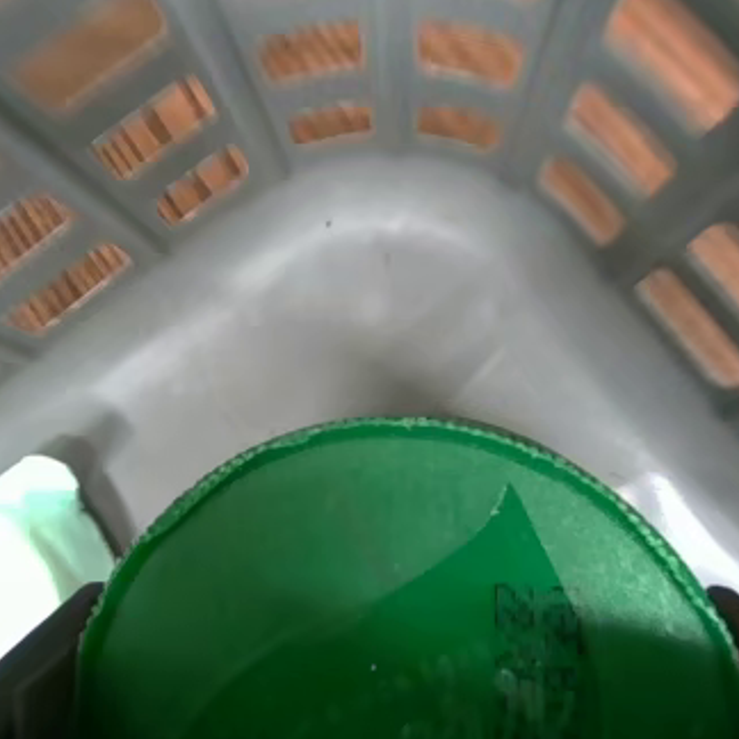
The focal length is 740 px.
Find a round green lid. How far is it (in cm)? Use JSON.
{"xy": [400, 610], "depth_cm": 7.0}
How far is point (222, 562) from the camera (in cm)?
7.2
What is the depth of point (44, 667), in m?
0.07
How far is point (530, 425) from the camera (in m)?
0.16
